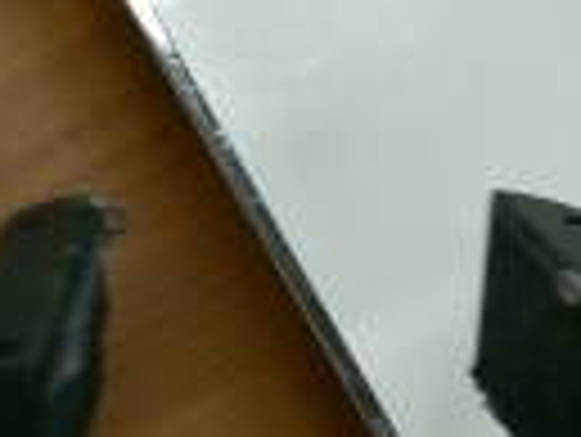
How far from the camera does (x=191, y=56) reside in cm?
14.2

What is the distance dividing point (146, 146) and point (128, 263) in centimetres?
1.7

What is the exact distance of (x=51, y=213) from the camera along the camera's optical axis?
0.095m

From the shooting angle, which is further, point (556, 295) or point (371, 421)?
point (371, 421)

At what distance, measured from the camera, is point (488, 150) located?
0.516ft

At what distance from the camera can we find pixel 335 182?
146 millimetres

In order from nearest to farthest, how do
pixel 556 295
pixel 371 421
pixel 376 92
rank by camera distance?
1. pixel 556 295
2. pixel 371 421
3. pixel 376 92

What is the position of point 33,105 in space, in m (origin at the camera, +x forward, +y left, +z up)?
(0.132, 0.035, 0.016)

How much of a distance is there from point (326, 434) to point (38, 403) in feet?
0.233

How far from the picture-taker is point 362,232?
145 mm

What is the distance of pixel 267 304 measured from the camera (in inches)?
5.42

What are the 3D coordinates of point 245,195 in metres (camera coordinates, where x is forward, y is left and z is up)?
(0.128, 0.006, 0.003)

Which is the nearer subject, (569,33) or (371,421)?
(371,421)

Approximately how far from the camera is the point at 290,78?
14.7 cm

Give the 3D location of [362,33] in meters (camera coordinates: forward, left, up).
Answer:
(0.154, -0.011, 0.029)

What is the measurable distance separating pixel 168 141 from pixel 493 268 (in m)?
0.056

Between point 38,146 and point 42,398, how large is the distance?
6.5 cm

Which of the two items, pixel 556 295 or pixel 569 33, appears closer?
pixel 556 295

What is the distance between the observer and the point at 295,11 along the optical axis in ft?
0.493

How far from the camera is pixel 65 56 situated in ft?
0.444

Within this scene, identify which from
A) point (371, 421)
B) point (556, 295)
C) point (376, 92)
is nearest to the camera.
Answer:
point (556, 295)

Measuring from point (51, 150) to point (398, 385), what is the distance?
5.9cm
